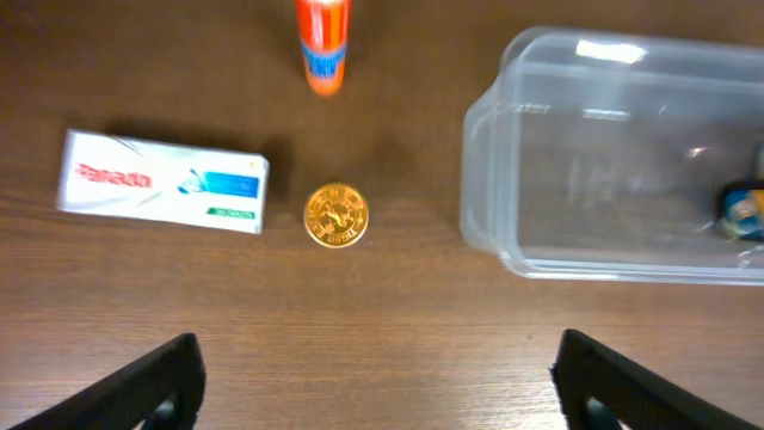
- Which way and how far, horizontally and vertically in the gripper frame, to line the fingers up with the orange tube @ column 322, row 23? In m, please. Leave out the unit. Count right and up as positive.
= -0.030, 0.074
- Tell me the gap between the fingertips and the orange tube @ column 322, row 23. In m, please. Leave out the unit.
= 0.165
